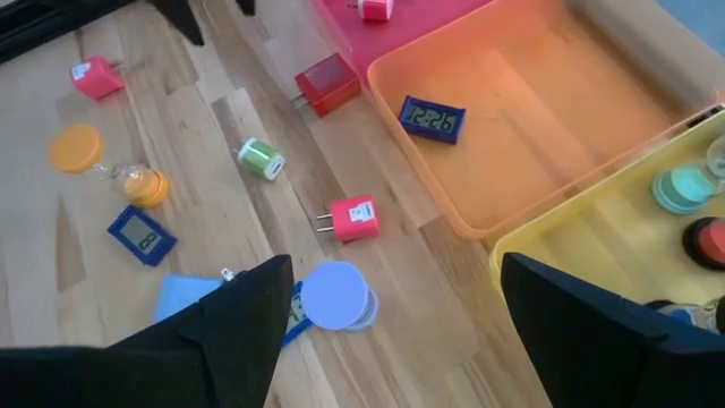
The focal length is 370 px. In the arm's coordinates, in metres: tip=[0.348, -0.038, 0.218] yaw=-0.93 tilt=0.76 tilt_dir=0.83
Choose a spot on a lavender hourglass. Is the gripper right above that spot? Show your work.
Lavender hourglass: at (338, 296)
Spot straight below the gripper: (428, 321)
Offset right in the picture ≈ -0.053 m
Offset up in the picture ≈ 0.009 m
Picture right, in the arm's axes = (cos(yaw), sin(yaw)) = (cos(-0.93), sin(-0.93)) = (0.598, -0.802)
Picture up, in the arm's axes = (-sin(yaw), cos(yaw)) = (0.802, 0.598)
Move = offset right × picture right + offset up × picture up = -0.053 × (0.598, -0.802) + 0.009 × (0.802, 0.598) = (-0.024, 0.048) m
Target = tip + move = (0.348, -0.038) + (-0.024, 0.048) = (0.324, 0.010) m
Distance to move = √((-0.024)² + 0.048²) = 0.054 m
Lined up (within 0.02 m)? 0.054 ≥ 0.02, so no
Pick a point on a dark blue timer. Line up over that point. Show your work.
Dark blue timer: at (431, 119)
Spot straight below the gripper: (428, 321)
Offset right in the picture ≈ 0.014 m
Offset up in the picture ≈ 0.193 m
Picture right, in the arm's axes = (cos(yaw), sin(yaw)) = (cos(-0.93), sin(-0.93)) = (0.598, -0.802)
Picture up, in the arm's axes = (-sin(yaw), cos(yaw)) = (0.802, 0.598)
Move = offset right × picture right + offset up × picture up = 0.014 × (0.598, -0.802) + 0.193 × (0.802, 0.598) = (0.163, 0.104) m
Target = tip + move = (0.348, -0.038) + (0.163, 0.104) = (0.511, 0.066) m
Distance to move = √(0.163² + 0.104²) = 0.193 m
Lined up before moving (within 0.02 m)? 0.193 ≥ 0.02, so no
